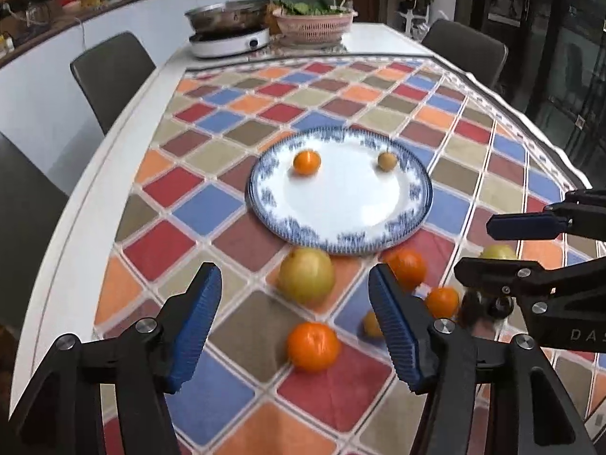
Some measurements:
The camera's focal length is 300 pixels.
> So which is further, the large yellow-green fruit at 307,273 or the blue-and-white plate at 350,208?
the blue-and-white plate
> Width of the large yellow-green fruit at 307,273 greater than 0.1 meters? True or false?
false
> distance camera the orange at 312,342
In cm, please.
18.9 centimeters
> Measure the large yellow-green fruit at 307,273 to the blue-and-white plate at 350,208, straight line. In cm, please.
12.1 centimeters
